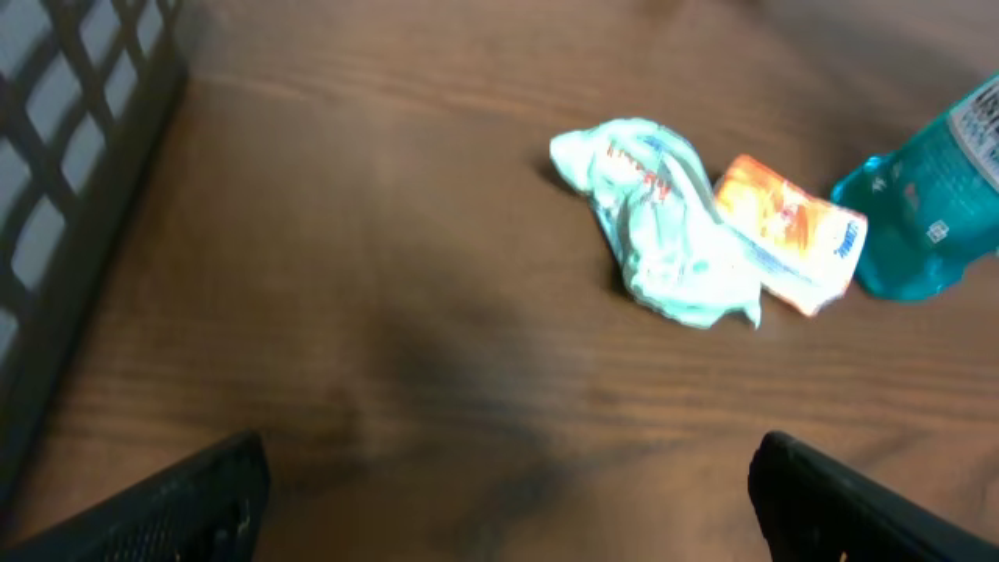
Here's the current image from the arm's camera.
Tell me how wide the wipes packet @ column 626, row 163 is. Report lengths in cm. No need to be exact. Roughly 5 centimeters
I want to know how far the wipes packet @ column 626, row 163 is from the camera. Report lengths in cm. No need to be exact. Roughly 23 centimeters
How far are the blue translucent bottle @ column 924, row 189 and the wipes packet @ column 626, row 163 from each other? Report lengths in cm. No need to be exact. Roughly 15 centimeters
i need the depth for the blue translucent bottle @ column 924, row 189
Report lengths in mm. Roughly 242 millimeters
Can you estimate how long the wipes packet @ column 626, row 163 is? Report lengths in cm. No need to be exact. Roughly 11 centimeters
